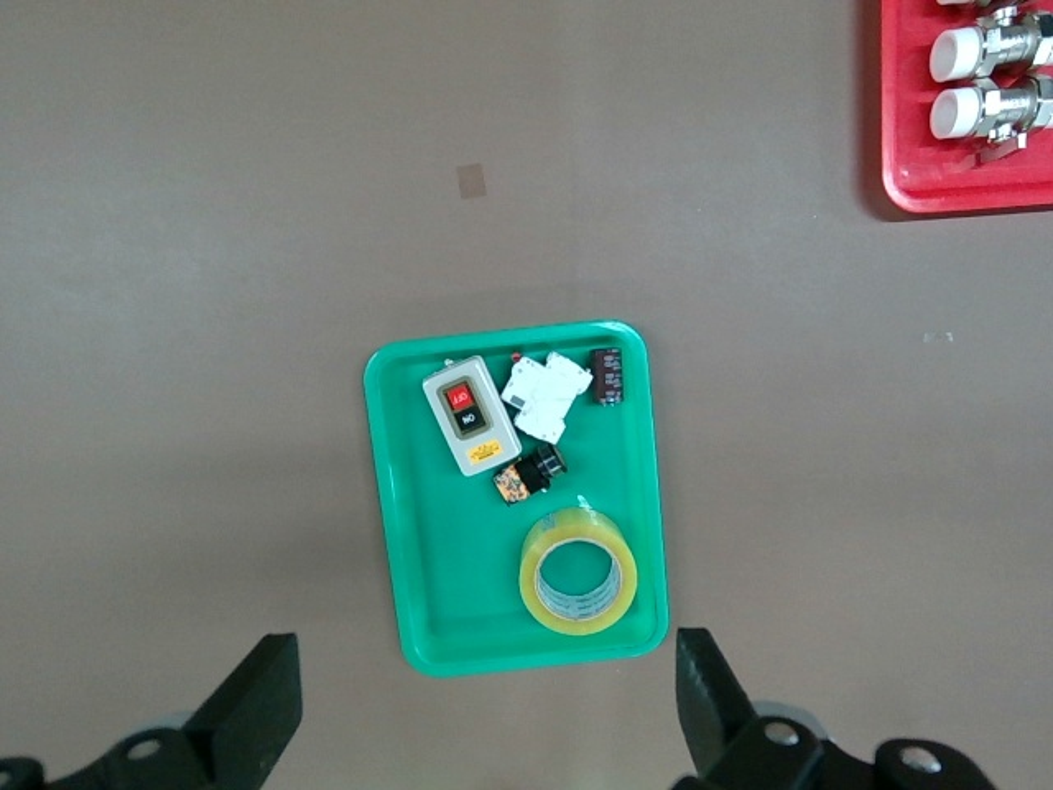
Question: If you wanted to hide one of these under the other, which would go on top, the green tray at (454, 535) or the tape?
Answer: The green tray.

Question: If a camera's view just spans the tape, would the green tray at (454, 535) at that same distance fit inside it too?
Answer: No.

